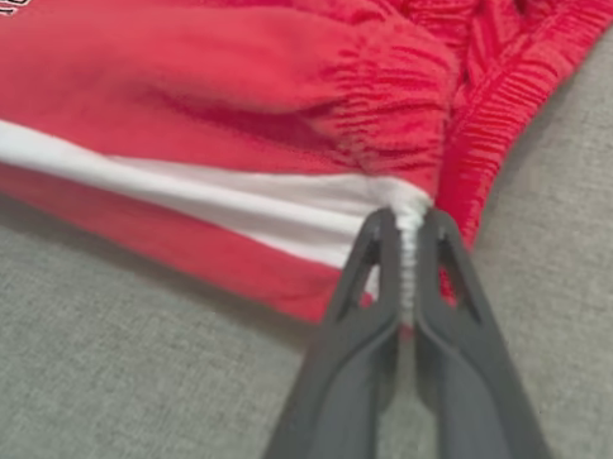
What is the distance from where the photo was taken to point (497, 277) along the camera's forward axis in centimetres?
14.0

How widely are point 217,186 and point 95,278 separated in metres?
0.044

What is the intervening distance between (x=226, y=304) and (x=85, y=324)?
0.115 feet

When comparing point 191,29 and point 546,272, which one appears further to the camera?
point 191,29

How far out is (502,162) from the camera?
158mm

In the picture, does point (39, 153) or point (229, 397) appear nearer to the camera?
point (229, 397)

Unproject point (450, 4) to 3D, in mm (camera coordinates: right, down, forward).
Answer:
(42, -66, 175)

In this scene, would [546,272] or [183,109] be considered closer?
[546,272]

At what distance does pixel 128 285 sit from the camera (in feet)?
0.542

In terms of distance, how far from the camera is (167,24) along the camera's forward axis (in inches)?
6.61

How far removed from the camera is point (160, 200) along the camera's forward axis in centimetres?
15.5

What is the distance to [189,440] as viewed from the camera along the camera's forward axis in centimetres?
13.8

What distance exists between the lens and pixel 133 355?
0.508 feet

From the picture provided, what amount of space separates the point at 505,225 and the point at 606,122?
0.147ft

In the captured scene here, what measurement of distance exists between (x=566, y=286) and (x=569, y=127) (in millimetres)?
51

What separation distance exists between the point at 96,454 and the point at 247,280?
4.8 cm

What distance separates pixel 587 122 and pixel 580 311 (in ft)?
0.192

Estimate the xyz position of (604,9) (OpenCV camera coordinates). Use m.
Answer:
(0.094, -0.070, 0.182)

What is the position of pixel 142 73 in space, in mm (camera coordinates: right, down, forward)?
(-40, -39, 163)

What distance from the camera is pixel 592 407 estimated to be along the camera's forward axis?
0.387 feet

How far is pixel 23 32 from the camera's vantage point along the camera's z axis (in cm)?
18.6
